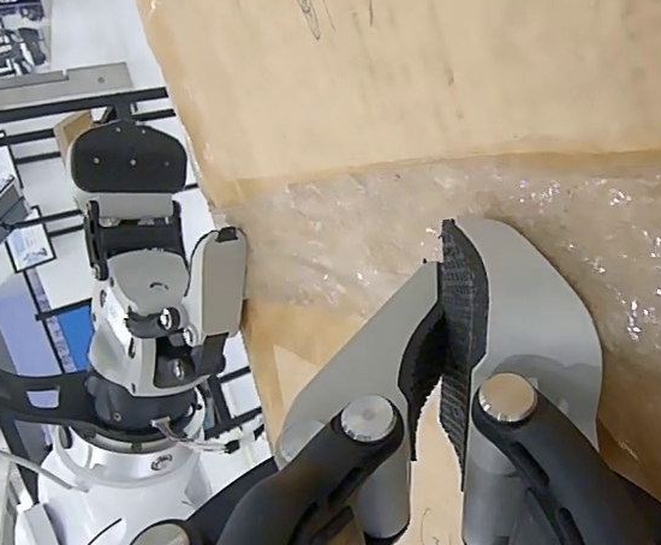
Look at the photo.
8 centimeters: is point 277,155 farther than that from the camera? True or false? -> True.
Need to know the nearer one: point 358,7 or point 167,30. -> Between point 358,7 and point 167,30, the lens is nearest to point 358,7.
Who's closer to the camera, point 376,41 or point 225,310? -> Of point 376,41 and point 225,310, the camera is closer to point 376,41.
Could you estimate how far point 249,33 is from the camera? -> The z-distance from the camera to point 249,33 is 16.9 centimeters.
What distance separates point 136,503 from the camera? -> Measured from the camera, point 136,503 is 36.3 centimeters away.
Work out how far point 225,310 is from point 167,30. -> Taking depth into account, point 225,310 and point 167,30 are 11.4 centimeters apart.
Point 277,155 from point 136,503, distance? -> Point 277,155 and point 136,503 sit about 25.8 centimeters from each other.
